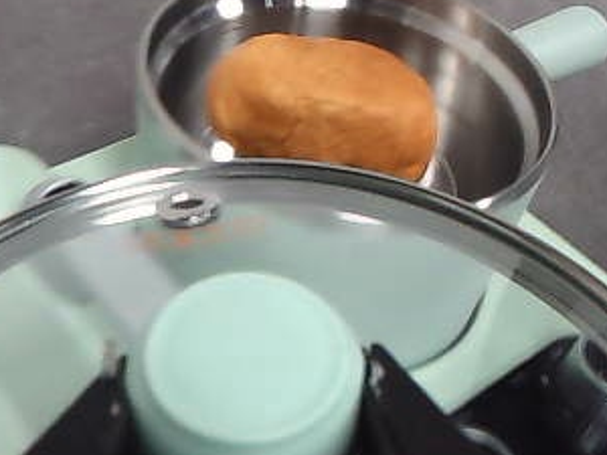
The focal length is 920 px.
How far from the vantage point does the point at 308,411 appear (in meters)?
0.11

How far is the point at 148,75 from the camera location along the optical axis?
33.2 cm

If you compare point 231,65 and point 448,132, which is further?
point 448,132

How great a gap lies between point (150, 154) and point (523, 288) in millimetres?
178

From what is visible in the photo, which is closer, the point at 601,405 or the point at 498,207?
the point at 498,207

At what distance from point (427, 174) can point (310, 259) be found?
20.3 centimetres

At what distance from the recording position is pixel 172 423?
10.7cm

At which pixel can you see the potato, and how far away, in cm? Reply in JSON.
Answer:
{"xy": [318, 106], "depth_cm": 34.9}

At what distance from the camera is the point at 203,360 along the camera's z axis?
0.11 metres

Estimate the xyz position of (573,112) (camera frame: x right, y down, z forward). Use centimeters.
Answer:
(16.9, -7.3, 58.6)

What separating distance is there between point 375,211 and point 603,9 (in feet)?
1.80

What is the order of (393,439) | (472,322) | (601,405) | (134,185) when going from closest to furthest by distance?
(393,439)
(134,185)
(601,405)
(472,322)

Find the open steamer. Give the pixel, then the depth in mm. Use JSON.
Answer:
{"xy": [508, 154], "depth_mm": 365}

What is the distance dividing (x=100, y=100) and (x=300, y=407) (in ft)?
1.46

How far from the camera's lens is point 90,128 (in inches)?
19.95

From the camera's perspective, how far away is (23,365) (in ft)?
0.61

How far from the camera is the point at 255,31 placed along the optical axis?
0.39m

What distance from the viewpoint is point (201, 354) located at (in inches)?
4.46

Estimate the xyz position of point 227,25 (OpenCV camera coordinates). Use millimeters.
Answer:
(-32, -86, 382)
